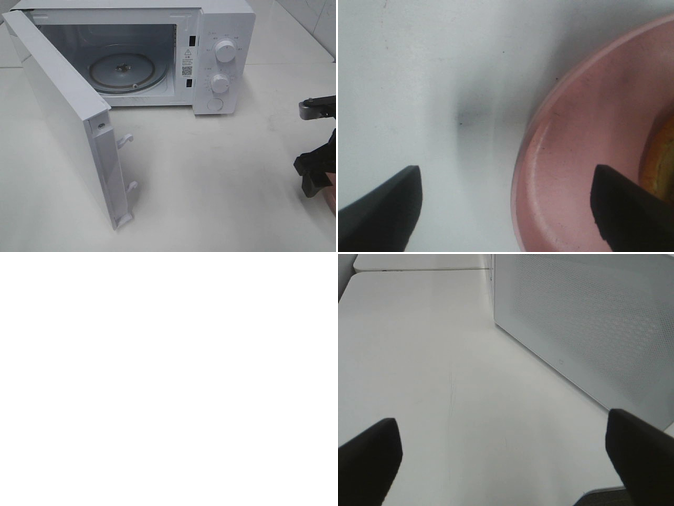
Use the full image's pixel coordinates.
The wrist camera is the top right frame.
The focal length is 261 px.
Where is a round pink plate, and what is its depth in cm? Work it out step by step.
Pixel: (585, 141)
Edge pixels: (540, 107), (644, 153)
Apparent span = sqrt((644 - 540)^2 + (153 - 107)^2) = 114 px
True span ≈ 7.3 cm
Distance from the camera = focal length * true span / apparent span = 261 * 7.3 / 114 = 16.7 cm
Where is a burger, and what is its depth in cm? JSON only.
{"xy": [659, 157], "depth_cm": 15.1}
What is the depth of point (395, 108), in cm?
15.9
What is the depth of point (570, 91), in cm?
15.4
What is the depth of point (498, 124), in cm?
16.7
